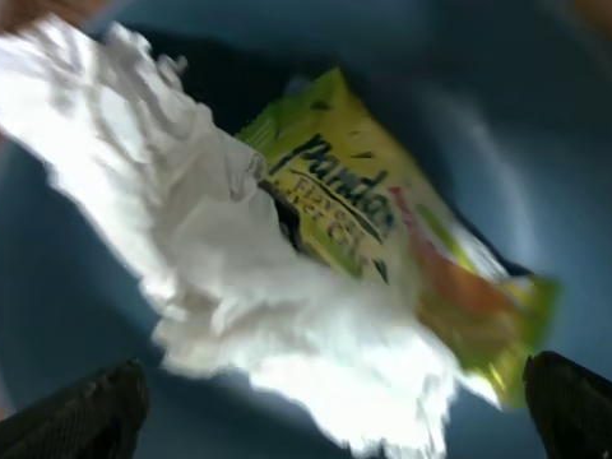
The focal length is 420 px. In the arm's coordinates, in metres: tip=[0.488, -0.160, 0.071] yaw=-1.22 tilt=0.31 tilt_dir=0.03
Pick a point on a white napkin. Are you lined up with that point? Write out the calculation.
White napkin: pixel (269, 318)
Spot straight below the gripper: (322, 336)
Offset right in the picture ≈ -0.015 m
Offset up in the picture ≈ 0.006 m
Picture right, in the arm's axes = (cos(yaw), sin(yaw)) = (cos(-1.22), sin(-1.22)) = (0.344, -0.939)
Picture up, in the arm's axes = (-sin(yaw), cos(yaw)) = (0.939, 0.344)
Move = offset right × picture right + offset up × picture up = -0.015 × (0.344, -0.939) + 0.006 × (0.939, 0.344) = (0.000, 0.016) m
Goal = tip + move = (0.488, -0.160) + (0.000, 0.016) = (0.488, -0.144) m
Length of the move = √(0.000² + 0.016²) = 0.016 m
Lined up (within 0.02 m)? 0.016 < 0.02, so yes
